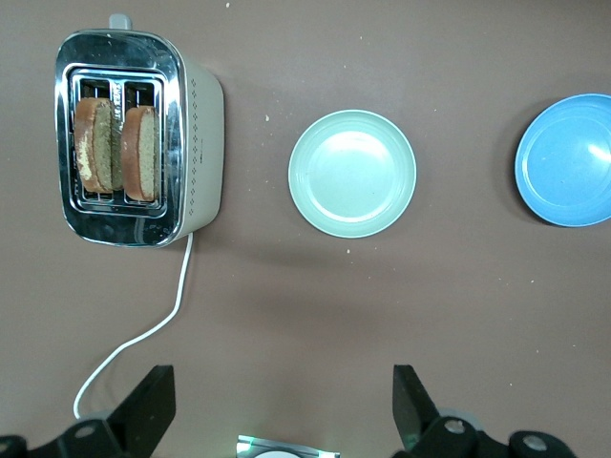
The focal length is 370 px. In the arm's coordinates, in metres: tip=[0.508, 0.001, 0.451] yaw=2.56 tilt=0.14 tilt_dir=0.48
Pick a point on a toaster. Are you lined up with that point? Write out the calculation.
Toaster: pixel (130, 67)
Spot straight below the gripper: (321, 213)
Error right in the picture ≈ -0.205 m
Error up in the picture ≈ 0.195 m
Picture right, in the arm's axes = (cos(yaw), sin(yaw)) = (cos(2.56), sin(2.56)) = (-0.836, 0.549)
Picture up, in the arm's axes = (-sin(yaw), cos(yaw)) = (-0.549, -0.836)
Move = error right × picture right + error up × picture up = -0.205 × (-0.836, 0.549) + 0.195 × (-0.549, -0.836) = (0.064, -0.276) m
New position = tip + move = (0.508, 0.001) + (0.064, -0.276) = (0.572, -0.275) m
Length of the move = √(0.064² + (-0.276)²) = 0.283 m
Lined up (within 0.02 m)? 0.283 ≥ 0.02, so no
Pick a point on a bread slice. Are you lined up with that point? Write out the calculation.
Bread slice: pixel (138, 137)
Spot straight below the gripper: (321, 213)
Error right in the picture ≈ -0.184 m
Error up in the picture ≈ 0.116 m
Picture right, in the arm's axes = (cos(yaw), sin(yaw)) = (cos(2.56), sin(2.56)) = (-0.836, 0.549)
Picture up, in the arm's axes = (-sin(yaw), cos(yaw)) = (-0.549, -0.836)
Move = error right × picture right + error up × picture up = -0.184 × (-0.836, 0.549) + 0.116 × (-0.549, -0.836) = (0.090, -0.198) m
New position = tip + move = (0.508, 0.001) + (0.090, -0.198) = (0.598, -0.197) m
Length of the move = √(0.090² + (-0.198)²) = 0.217 m
Lined up (within 0.02 m)? 0.217 ≥ 0.02, so no
